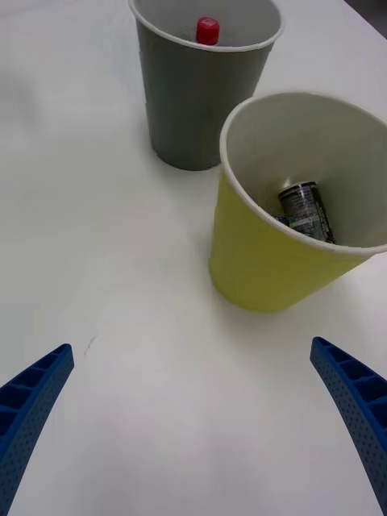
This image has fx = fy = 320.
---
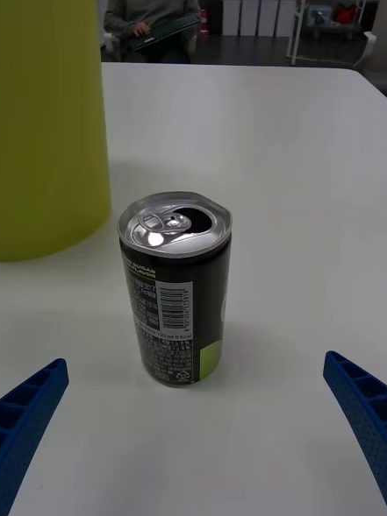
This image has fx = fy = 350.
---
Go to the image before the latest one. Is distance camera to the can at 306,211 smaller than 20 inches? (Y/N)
Y.

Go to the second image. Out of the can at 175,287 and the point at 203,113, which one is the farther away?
point at 203,113

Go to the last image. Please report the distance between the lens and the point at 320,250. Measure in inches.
11.9

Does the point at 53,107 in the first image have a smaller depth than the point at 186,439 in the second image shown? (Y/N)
N.

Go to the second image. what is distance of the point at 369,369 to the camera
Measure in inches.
8.2

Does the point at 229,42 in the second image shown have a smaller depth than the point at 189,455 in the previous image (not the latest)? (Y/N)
N.

